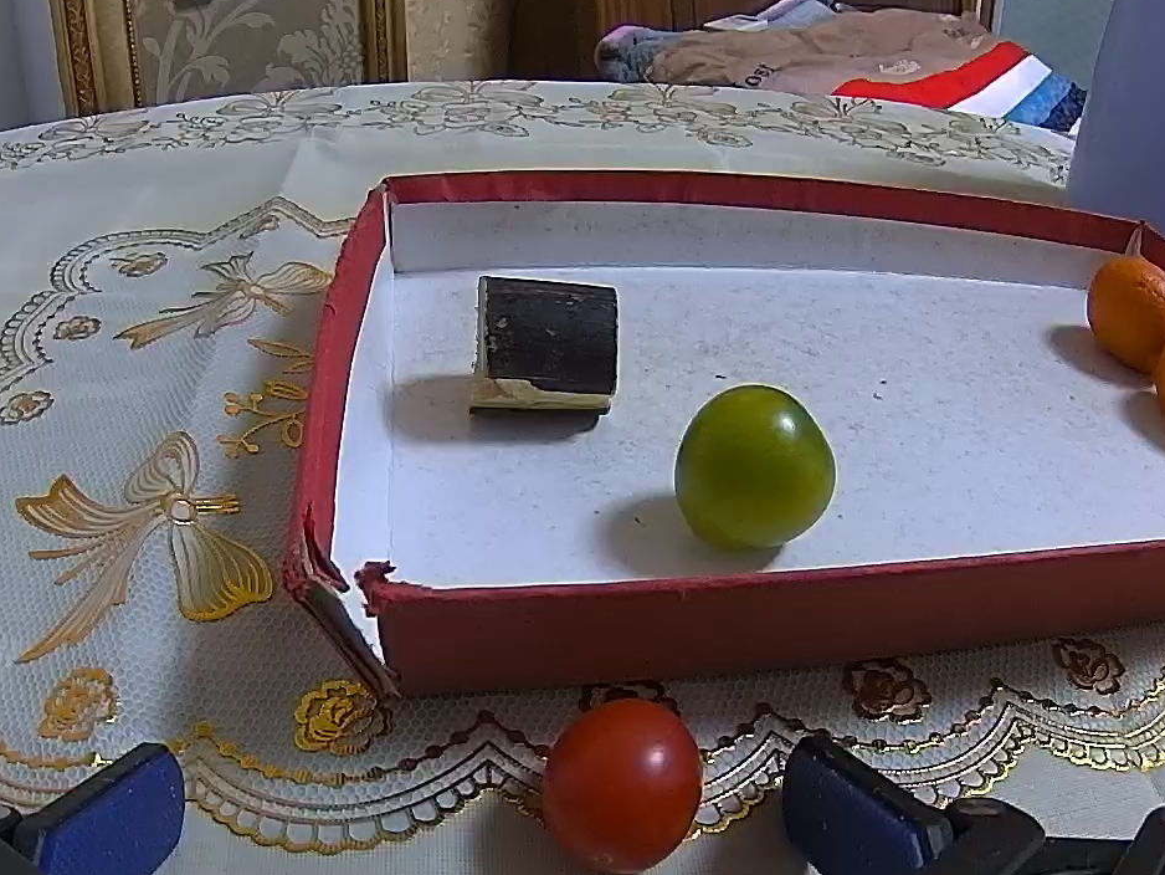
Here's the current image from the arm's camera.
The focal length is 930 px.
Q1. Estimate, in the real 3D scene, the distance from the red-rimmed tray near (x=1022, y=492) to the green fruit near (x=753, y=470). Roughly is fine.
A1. 10 cm

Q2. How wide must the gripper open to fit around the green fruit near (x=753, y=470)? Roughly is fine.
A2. 3 cm

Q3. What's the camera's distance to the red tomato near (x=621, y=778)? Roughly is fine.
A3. 13 cm

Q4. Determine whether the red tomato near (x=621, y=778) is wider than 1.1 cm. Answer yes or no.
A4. Yes

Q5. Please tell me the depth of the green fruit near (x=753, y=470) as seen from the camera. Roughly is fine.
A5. 18 cm

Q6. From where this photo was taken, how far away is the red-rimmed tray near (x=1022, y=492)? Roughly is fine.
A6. 22 cm

